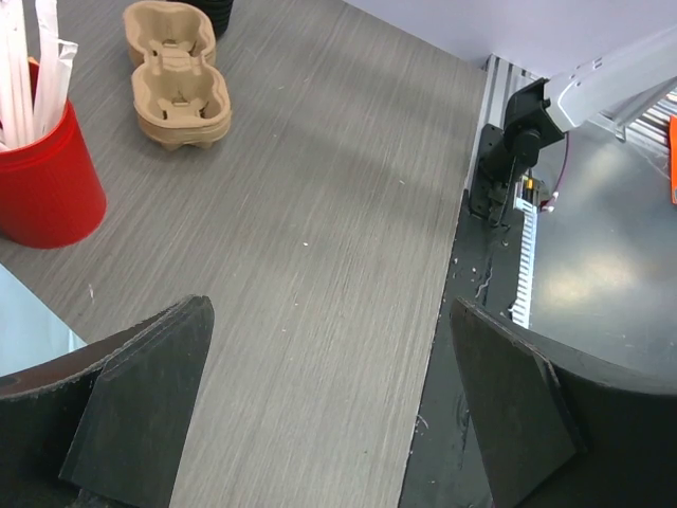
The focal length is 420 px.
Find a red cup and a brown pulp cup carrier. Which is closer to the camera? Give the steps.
Red cup: at (53, 198), depth ≈ 37.9 cm
Brown pulp cup carrier: at (182, 101), depth ≈ 53.0 cm
Comparison: 37.9 < 53.0
Closer to the camera: red cup
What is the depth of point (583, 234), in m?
0.671
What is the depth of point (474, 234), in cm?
60.5
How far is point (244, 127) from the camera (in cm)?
57.7
